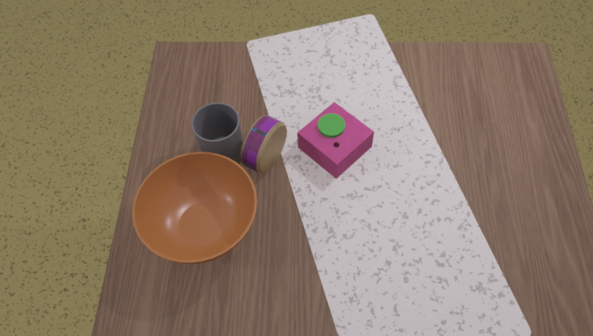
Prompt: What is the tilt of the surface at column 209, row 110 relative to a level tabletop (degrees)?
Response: 88

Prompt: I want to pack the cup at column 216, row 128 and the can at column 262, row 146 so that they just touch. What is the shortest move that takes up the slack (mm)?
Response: 13

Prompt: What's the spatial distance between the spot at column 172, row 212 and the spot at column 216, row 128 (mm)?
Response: 151

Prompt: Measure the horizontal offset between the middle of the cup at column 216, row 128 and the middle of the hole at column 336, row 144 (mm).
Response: 179

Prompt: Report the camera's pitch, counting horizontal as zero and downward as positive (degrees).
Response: 58

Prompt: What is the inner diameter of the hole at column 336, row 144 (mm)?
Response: 10

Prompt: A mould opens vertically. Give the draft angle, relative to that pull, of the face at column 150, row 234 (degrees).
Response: 30

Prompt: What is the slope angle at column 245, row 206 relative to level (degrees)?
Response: 54

